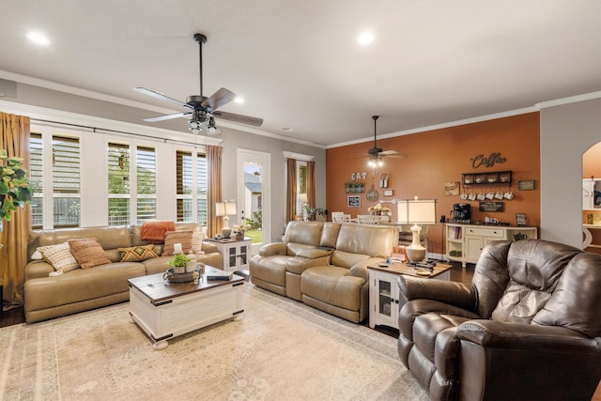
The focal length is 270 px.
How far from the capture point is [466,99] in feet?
14.5

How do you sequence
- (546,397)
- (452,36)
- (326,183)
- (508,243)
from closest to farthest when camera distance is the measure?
(546,397)
(508,243)
(452,36)
(326,183)

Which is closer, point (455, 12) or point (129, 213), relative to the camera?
point (455, 12)

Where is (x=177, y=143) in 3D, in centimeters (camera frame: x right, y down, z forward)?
(-227, -106, 501)

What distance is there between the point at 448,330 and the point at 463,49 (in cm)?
290

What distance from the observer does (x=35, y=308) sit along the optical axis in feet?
9.57

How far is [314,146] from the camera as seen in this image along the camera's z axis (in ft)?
25.8

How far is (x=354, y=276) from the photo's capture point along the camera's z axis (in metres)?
3.07

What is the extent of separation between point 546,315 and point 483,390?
0.66 meters

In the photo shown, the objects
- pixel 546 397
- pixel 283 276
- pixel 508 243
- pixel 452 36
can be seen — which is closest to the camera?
pixel 546 397

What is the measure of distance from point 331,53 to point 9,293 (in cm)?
490

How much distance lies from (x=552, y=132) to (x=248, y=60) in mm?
5073

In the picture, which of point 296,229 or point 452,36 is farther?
point 296,229

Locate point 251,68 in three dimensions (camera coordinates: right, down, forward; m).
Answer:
(-0.61, -1.65, 3.37)

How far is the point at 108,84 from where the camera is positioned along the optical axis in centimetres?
380

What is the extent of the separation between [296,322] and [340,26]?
9.94 feet

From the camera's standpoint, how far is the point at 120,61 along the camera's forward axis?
3.19m

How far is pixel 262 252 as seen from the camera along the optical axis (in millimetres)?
4227

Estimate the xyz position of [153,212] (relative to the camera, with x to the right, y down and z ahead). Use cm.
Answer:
(-258, 21, 476)

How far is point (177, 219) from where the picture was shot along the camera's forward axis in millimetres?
5055

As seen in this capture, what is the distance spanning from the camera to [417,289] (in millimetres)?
2125

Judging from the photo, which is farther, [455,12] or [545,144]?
[545,144]

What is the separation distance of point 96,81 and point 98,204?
1794 millimetres
